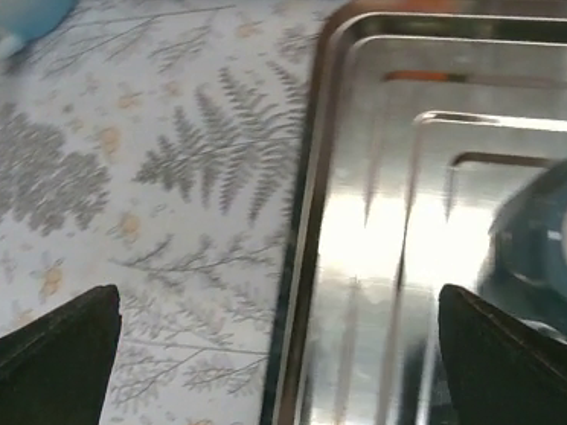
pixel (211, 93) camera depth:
15 inches.
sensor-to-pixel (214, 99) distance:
15 inches.
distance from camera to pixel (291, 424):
13 inches.
